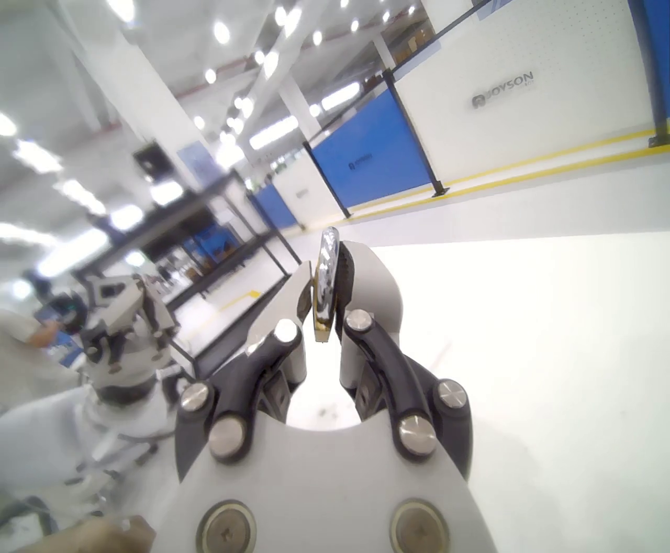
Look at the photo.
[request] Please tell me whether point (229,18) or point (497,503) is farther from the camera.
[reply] Point (229,18).
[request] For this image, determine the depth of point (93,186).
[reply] 15 ft.
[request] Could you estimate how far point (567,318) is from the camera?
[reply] 1 ft.
